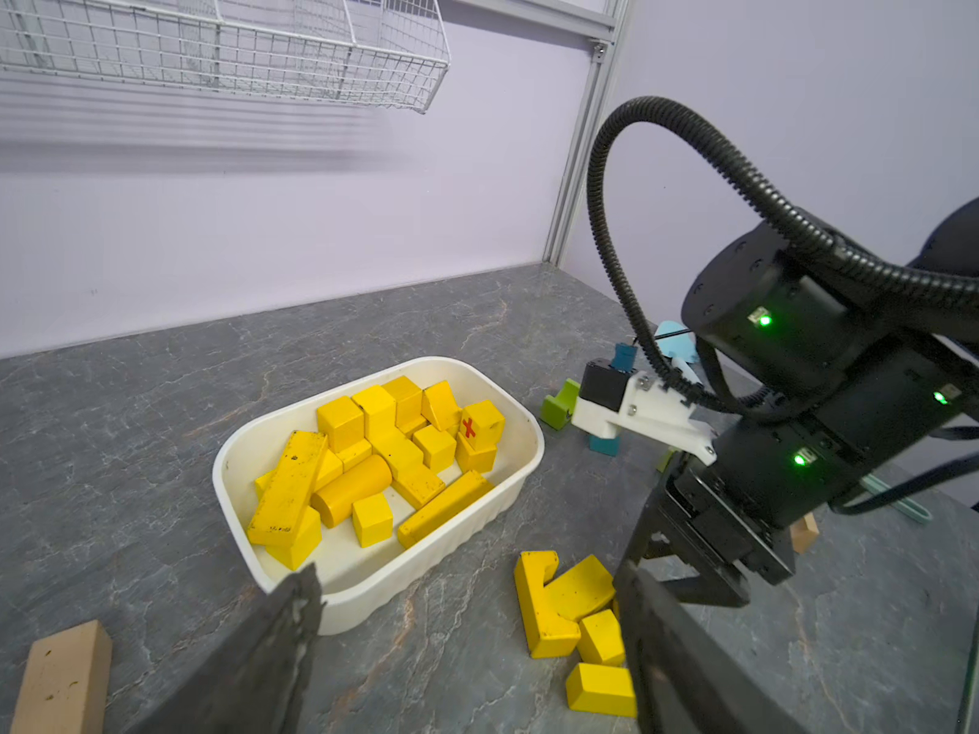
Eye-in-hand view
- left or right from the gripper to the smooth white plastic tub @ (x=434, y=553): left
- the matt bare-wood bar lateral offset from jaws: left by 20.7 centimeters
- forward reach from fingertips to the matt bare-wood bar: 6.1 centimeters
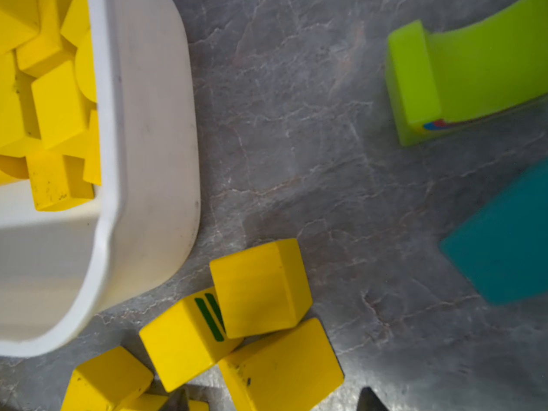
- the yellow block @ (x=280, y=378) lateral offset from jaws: right by 0.4 centimeters
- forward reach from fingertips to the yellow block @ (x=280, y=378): 2.0 centimeters
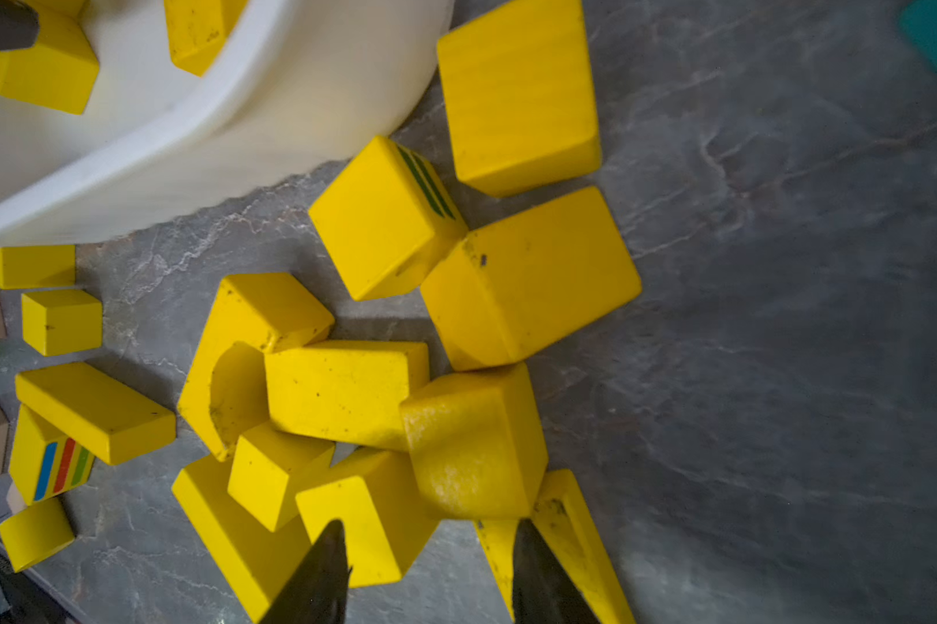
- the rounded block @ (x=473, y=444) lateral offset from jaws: right by 1.1 centimeters
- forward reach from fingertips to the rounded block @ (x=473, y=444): 1.0 centimeters
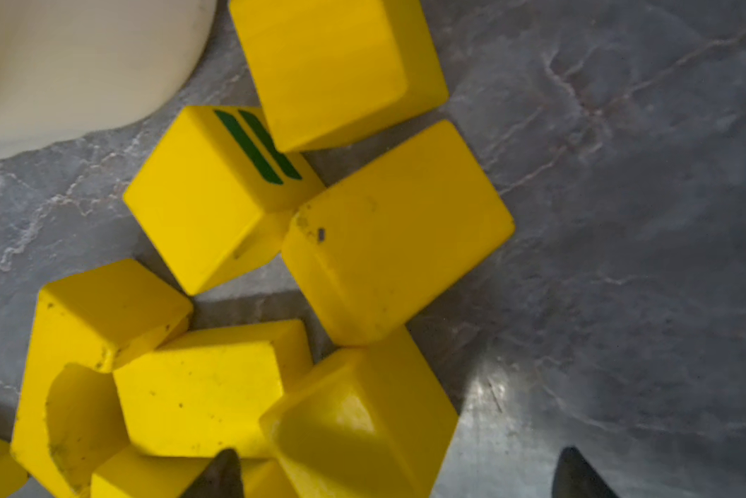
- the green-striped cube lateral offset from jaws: left by 3.8 centimeters
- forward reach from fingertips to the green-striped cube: 2.8 centimeters
